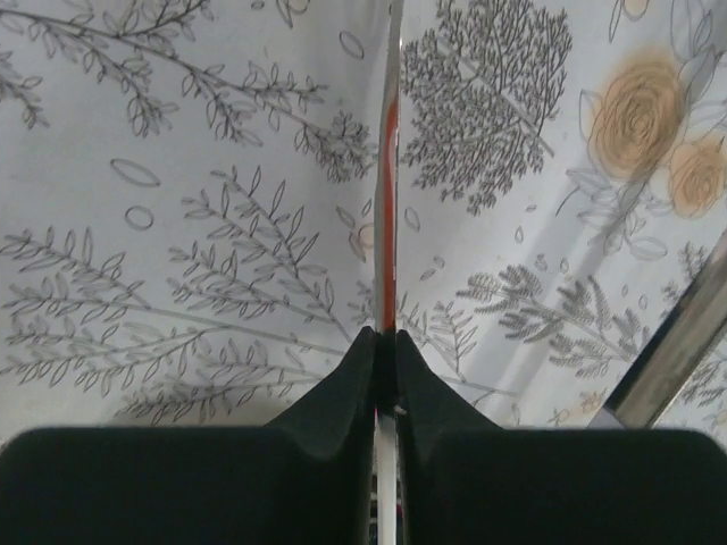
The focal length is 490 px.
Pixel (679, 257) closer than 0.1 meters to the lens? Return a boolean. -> false
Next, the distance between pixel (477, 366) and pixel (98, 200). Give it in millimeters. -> I'd say 132 millimeters.
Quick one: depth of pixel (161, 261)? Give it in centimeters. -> Maybe 13.4 centimeters.
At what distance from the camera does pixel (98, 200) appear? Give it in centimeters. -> Somewhere near 12.5 centimeters.
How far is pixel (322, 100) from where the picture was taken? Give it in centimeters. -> It's 13.0 centimeters away.
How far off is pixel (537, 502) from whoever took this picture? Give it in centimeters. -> It's 3.0 centimeters away.
